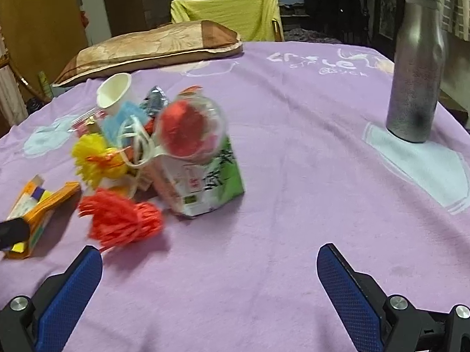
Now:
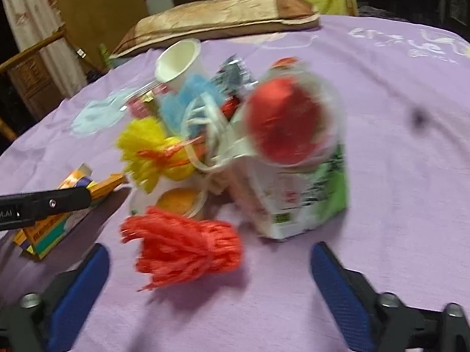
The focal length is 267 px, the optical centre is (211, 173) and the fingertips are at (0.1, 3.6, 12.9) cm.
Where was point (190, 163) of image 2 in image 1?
[124, 163]
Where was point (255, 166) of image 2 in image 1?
[167, 161]
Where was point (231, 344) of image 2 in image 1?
[161, 286]
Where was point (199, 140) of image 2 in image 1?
[130, 147]
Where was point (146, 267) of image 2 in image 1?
[96, 233]
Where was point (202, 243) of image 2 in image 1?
[133, 213]
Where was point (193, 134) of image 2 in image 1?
[125, 144]
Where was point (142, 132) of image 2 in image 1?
[90, 143]
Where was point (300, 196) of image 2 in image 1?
[201, 182]
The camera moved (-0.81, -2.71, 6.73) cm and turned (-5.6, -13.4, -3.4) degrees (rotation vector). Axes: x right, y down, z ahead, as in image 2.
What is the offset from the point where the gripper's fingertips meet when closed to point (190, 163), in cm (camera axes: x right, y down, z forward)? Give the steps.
In image 1: (124, 163)
Lens distortion: small
Corrected for the turn = (124, 163) rotated by (5.6, 13.4, 3.4) degrees = (190, 134)
Parallax in y = 134 − 163 = -29 px
Pixels from centre = 134 − 173 = -39 px
Depth = (focal length × move down − pixels from centre × move ahead) ÷ parallax = (267 × (-2.71) − (-39) × 6.73) ÷ (-29) = (-723.57 − (-262.47)) ÷ (-29) = -461.1 ÷ (-29) = 15.9 cm
Right of the camera = (x − centre x) × depth ÷ focal length = (190 − 211) × 15.9 ÷ 267 = -1.3 cm
Down from the camera = (y − centre y) × depth ÷ focal length = (163 − 173) × 15.9 ÷ 267 = -0.6 cm
From the fingertips = (right, down, depth) − fingertips = (-1.3, -0.6, 15.9) − (0.1, 3.6, 12.9) = (-1.4, -4.2, 3.0) cm
Would the fingertips close on that exact spot? no
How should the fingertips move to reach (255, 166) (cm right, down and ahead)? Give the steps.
In image 1: (167, 161)
Lens distortion: small
Corrected for the turn = (167, 161) rotated by (5.6, 13.4, 3.4) degrees = (231, 134)
Parallax in y = 134 − 166 = -32 px
Pixels from centre = 134 − 173 = -39 px
Depth = (focal length × move down − pixels from centre × move ahead) ÷ parallax = (267 × (-2.71) − (-39) × 6.73) ÷ (-32) = (-723.57 − (-262.47)) ÷ (-32) = -461.1 ÷ (-32) = 14.4 cm
Right of the camera = (x − centre x) × depth ÷ focal length = (255 − 211) × 14.4 ÷ 267 = 2.4 cm
Down from the camera = (y − centre y) × depth ÷ focal length = (166 − 173) × 14.4 ÷ 267 = -0.4 cm
From the fingertips = (right, down, depth) − fingertips = (2.4, -0.4, 14.4) − (0.1, 3.6, 12.9) = (2.3, -4.0, 1.5) cm
Would the fingertips close on that exact spot? no
